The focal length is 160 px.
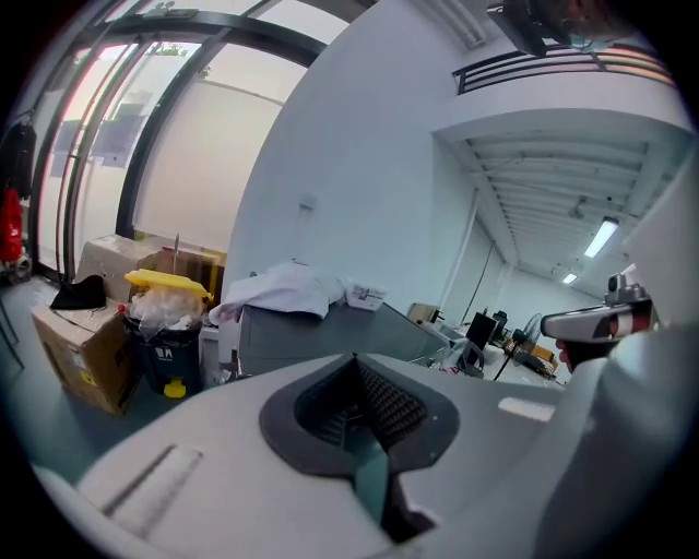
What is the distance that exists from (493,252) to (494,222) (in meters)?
1.051

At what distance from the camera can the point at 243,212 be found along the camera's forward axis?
0.773 meters

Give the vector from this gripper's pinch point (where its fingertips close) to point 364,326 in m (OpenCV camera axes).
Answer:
(0.032, 0.088, 0.344)

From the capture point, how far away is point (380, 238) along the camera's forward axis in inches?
49.03

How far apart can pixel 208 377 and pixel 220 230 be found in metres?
1.019

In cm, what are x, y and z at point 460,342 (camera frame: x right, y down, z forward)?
(116.9, 69.6, 150.1)

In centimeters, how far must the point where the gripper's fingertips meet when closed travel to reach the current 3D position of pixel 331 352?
21.4

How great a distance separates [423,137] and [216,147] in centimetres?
165.8

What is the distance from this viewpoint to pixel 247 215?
79.0 cm

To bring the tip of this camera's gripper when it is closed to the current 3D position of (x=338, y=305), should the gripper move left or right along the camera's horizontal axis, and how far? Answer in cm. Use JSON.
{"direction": "left", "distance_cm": 4.9}

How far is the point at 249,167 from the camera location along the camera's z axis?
93.6cm

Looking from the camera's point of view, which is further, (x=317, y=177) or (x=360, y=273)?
(x=360, y=273)

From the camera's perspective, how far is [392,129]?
100.0 centimetres

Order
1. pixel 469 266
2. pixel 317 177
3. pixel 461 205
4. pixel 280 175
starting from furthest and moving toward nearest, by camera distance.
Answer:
pixel 469 266, pixel 461 205, pixel 317 177, pixel 280 175

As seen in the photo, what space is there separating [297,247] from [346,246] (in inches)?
13.27

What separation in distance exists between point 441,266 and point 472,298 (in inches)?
83.11

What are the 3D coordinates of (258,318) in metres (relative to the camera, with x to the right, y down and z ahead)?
(-0.193, 0.087, 0.317)

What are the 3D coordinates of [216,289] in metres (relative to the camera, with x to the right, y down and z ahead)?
(-1.059, 0.103, 1.105)

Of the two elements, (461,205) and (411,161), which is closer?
(411,161)

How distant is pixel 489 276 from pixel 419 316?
3122mm

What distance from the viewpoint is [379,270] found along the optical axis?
1.333m

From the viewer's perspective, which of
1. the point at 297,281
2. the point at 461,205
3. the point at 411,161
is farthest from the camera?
the point at 461,205

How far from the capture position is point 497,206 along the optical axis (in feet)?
6.957

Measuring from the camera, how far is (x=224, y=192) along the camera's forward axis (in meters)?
0.918

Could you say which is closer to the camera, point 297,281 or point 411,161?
point 297,281

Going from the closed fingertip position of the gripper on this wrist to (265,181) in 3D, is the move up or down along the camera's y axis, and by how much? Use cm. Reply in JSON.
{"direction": "up", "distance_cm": 57.8}

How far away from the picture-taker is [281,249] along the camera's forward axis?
0.938m
